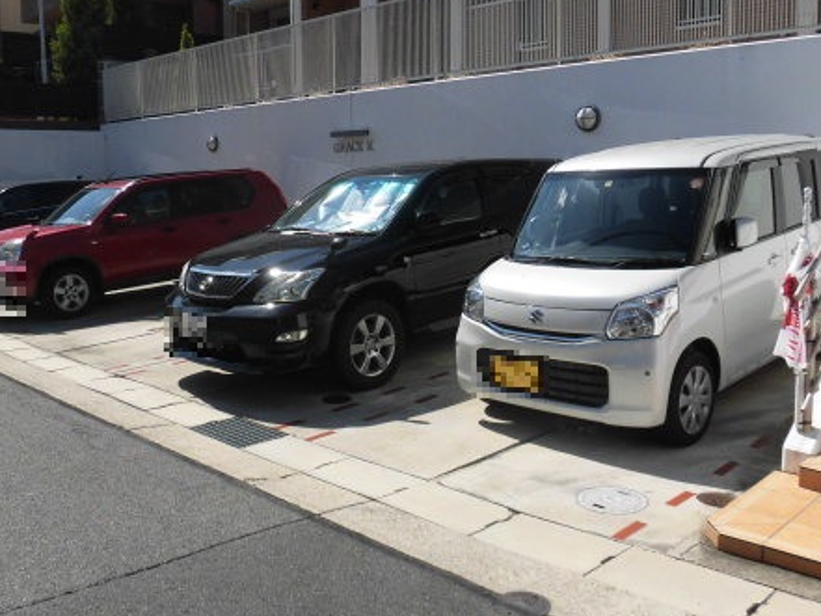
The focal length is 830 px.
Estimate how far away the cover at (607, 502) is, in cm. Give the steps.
Edge pixels: (576, 499), (648, 502)
Real span ≈ 33.7 cm
Span in pixels = √((648 − 576)² + (502 − 499)²) = 72 px
Distance from the camera = focal length × real span ÷ span in pixels = 830 × 33.7 ÷ 72 = 388.5 cm
